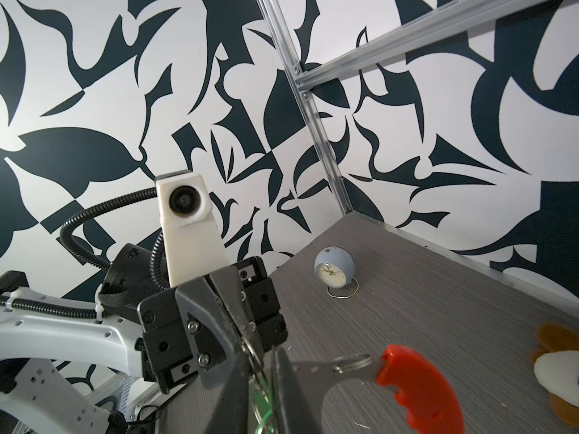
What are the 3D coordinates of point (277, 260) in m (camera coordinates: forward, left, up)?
(0.840, 0.048, -0.144)

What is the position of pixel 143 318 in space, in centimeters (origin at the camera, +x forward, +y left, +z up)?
(15.1, 9.8, -6.3)

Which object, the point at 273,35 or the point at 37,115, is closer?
the point at 37,115

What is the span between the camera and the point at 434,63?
15.81 inches

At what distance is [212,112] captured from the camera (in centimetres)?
62.5

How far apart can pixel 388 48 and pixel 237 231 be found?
548 mm

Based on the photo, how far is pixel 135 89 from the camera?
1.761 ft

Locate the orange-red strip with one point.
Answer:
(418,387)

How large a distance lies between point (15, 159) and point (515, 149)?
921 mm

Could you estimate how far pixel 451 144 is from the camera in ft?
1.501

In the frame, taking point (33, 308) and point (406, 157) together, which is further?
point (406, 157)

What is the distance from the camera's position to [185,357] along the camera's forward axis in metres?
0.163

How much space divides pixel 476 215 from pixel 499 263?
0.326 ft

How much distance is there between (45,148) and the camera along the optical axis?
487mm

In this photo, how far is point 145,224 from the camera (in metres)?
0.621

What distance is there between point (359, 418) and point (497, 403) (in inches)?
7.09

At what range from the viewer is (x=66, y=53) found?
46.6cm

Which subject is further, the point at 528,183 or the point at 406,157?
the point at 406,157
